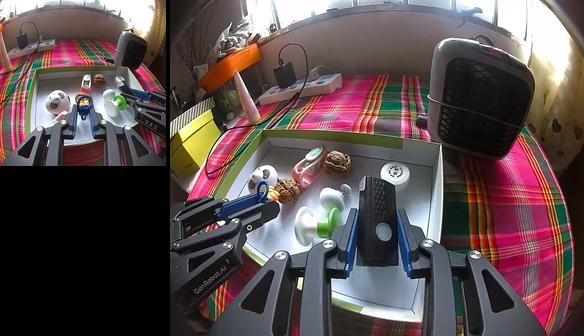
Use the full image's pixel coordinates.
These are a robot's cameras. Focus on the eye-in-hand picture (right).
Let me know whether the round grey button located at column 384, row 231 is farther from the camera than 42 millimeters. yes
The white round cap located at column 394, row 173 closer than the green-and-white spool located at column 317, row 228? no
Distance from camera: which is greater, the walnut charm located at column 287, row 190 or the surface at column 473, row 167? surface at column 473, row 167
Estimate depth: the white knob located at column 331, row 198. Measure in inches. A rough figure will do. 5
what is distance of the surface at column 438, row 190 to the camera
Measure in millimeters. 123
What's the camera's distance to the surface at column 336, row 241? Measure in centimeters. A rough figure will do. 8
